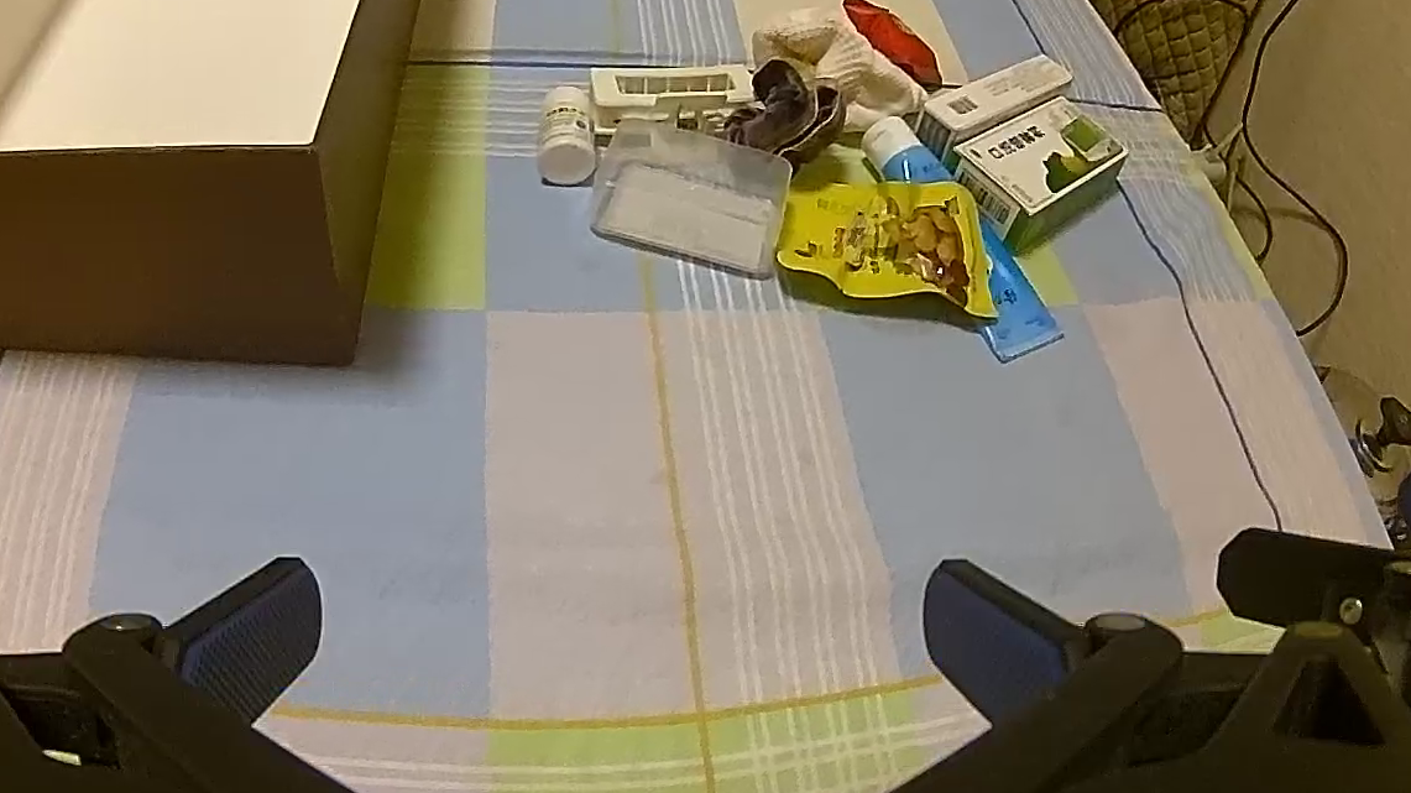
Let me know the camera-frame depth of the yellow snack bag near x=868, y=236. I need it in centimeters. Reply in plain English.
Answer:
Measured from the camera, the yellow snack bag near x=868, y=236 is 41.1 cm away.
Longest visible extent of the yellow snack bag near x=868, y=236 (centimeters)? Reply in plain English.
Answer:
Judging from the image, the yellow snack bag near x=868, y=236 is about 9.9 cm long.
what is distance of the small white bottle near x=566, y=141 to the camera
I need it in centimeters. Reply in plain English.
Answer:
The camera is separated from the small white bottle near x=566, y=141 by 41.4 cm.
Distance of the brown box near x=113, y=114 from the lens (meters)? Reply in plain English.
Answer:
Along the camera's viewing axis, the brown box near x=113, y=114 is 0.422 m out.
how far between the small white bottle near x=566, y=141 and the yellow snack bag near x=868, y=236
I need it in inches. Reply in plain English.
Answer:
The Euclidean distance from the small white bottle near x=566, y=141 to the yellow snack bag near x=868, y=236 measures 5.7 in.
